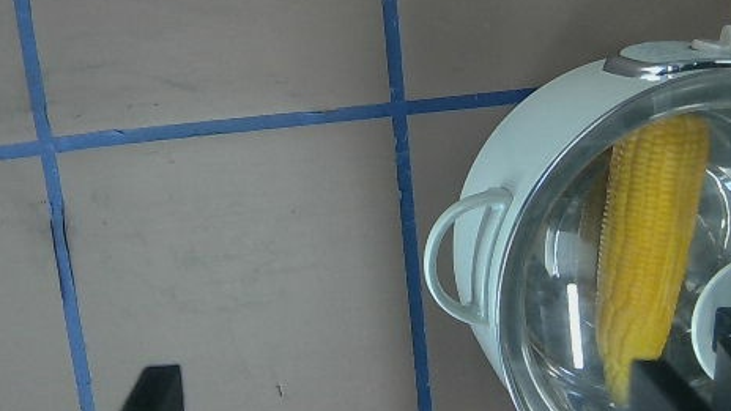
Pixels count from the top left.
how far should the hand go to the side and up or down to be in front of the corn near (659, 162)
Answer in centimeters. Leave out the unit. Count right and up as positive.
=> 16.5, 0.5
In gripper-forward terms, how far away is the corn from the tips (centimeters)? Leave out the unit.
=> 25.1
